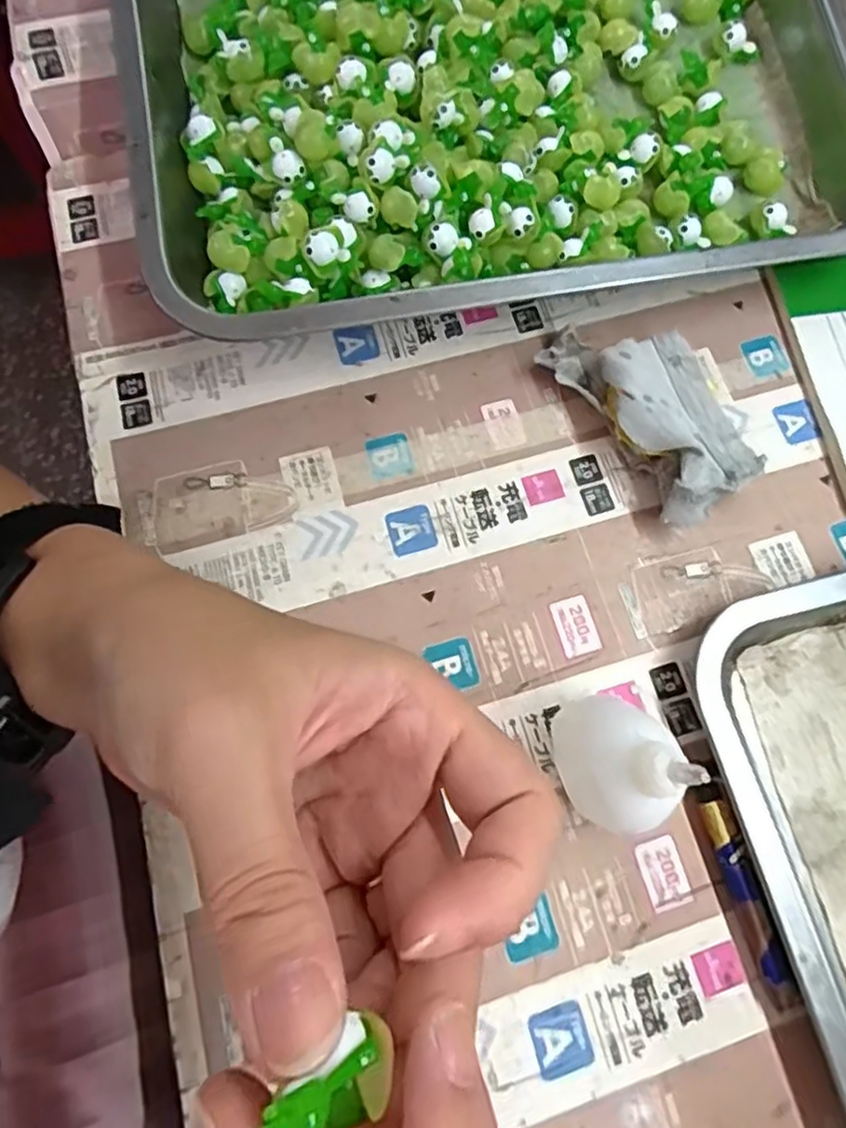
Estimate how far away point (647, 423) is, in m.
0.289
